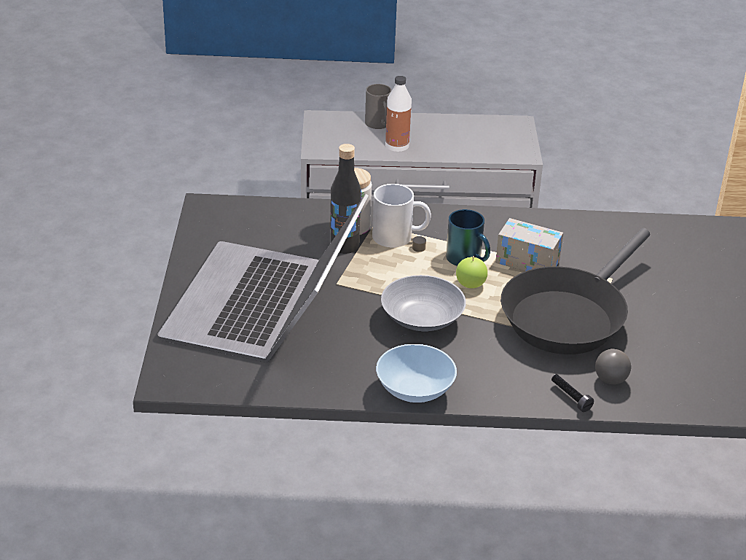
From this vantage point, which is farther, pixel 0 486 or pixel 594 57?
pixel 594 57

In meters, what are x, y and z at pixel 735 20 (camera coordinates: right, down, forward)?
(1.484, -1.063, 5.668)

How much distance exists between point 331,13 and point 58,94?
104.4 centimetres

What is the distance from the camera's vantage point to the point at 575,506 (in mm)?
3423

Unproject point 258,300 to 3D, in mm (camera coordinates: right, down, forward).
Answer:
(-218, 38, 2652)

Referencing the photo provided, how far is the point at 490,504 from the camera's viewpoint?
3.420 m

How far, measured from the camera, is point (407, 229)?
110.73 inches

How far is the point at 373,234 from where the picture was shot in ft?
9.311

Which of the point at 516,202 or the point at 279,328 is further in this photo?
the point at 516,202

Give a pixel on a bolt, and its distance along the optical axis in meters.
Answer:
(574,394), 2.447 meters

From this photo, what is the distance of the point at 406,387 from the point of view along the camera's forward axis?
2.473 meters

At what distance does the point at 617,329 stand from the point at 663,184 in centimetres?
218.4

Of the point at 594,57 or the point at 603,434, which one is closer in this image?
the point at 603,434

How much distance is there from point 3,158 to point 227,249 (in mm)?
2107

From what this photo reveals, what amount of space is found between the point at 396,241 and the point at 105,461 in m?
1.130

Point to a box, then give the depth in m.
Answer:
(528, 246), 2.733 m

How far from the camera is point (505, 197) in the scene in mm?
4004

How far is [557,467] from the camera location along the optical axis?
11.585ft

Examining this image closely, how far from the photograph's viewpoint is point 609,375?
2.468 meters
